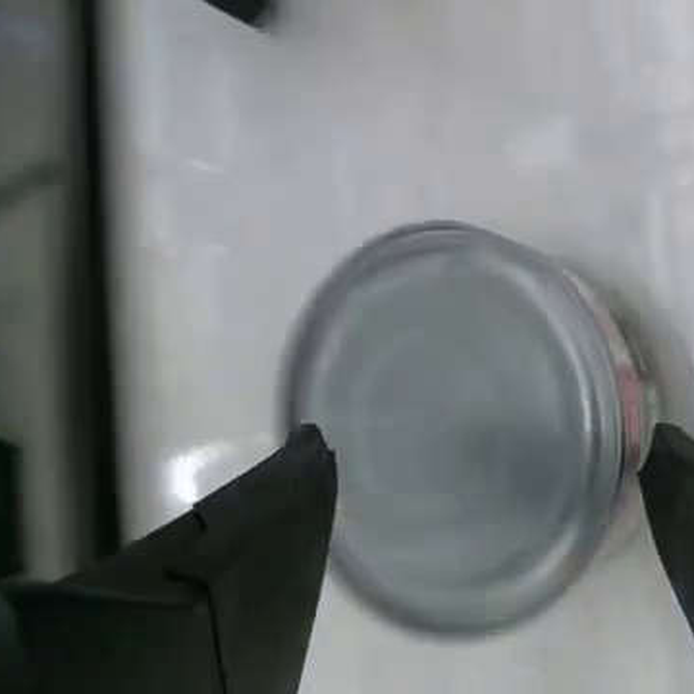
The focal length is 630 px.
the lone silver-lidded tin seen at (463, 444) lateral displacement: 0.4 centimetres left.
